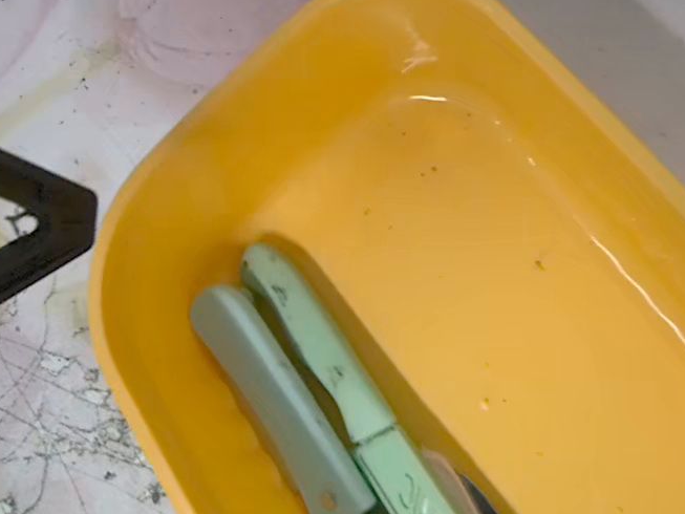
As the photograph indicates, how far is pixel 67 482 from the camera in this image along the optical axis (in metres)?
0.30

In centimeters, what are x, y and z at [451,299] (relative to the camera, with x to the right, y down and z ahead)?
(4.1, 1.4, 25.7)

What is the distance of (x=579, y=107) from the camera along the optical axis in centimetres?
19.2

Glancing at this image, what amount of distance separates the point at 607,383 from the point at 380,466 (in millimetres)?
82

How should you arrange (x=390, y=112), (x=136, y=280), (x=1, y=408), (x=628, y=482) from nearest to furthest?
(x=628, y=482) → (x=136, y=280) → (x=390, y=112) → (x=1, y=408)

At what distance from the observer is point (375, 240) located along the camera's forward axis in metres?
0.27

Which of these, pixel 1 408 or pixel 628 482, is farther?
pixel 1 408

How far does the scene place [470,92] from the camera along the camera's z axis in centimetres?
26.5

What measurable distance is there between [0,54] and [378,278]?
0.744 feet

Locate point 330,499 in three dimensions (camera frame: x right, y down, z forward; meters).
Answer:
(-0.002, 0.076, 0.243)

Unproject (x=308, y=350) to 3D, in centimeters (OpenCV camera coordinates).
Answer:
(-1.0, 3.1, 25.9)

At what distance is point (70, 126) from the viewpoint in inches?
13.35

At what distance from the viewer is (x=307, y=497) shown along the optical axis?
0.807 ft

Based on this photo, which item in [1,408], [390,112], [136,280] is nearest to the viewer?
[136,280]

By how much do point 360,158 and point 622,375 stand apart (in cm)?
12.4

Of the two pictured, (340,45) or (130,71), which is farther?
(130,71)

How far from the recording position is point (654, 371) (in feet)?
0.76

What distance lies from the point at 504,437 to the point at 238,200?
12.7 centimetres

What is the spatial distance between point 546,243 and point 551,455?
0.225 ft

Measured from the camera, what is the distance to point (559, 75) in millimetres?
195

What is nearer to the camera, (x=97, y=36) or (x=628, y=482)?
(x=628, y=482)

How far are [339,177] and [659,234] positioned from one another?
126 millimetres

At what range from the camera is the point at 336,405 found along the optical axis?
10.15 inches
